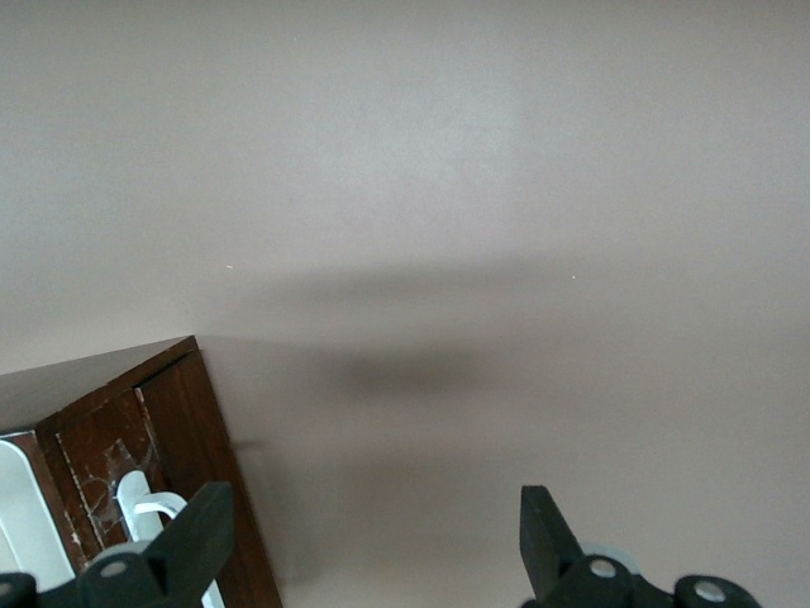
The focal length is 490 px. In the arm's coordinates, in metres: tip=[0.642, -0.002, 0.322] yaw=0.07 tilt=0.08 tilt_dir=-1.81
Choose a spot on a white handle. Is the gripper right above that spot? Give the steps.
White handle: at (142, 506)
Where the gripper would land: (402, 285)
Offset right in the image ≈ -0.183 m
Offset up in the image ≈ -0.126 m
Image right, in the arm's axes = (cos(yaw), sin(yaw)) = (cos(0.07), sin(0.07)) = (0.998, 0.070)
Image up, in the arm's axes = (-sin(yaw), cos(yaw)) = (-0.070, 0.998)
Move = offset right × image right + offset up × image up = -0.183 × (0.998, 0.070) + (-0.126) × (-0.070, 0.998) = (-0.174, -0.139) m
New position = tip + move = (0.642, -0.002) + (-0.174, -0.139) = (0.468, -0.141) m
Length of the move = √((-0.174)² + (-0.139)²) = 0.223 m
Lined up (within 0.02 m)? 0.223 ≥ 0.02, so no
